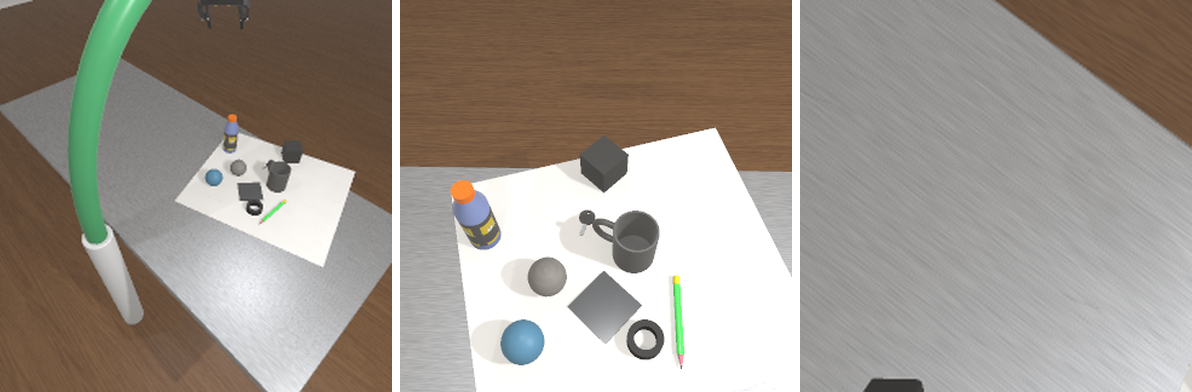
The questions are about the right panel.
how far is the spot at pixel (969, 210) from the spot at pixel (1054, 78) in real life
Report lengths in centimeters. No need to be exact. About 12 centimeters
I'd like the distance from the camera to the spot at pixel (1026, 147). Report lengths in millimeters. About 561 millimeters
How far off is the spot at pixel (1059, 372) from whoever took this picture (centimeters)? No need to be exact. About 53 centimeters
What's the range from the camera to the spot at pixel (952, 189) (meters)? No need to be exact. About 0.57 meters
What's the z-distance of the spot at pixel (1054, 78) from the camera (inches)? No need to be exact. About 22 inches
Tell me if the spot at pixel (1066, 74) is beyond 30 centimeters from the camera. Yep
